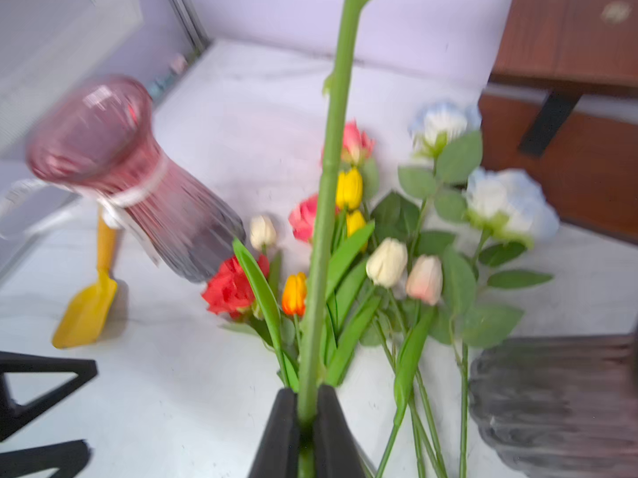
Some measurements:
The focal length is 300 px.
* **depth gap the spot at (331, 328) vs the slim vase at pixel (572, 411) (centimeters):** 13.7
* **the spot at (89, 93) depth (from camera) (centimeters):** 23.5
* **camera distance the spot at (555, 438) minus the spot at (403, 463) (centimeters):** -8.1
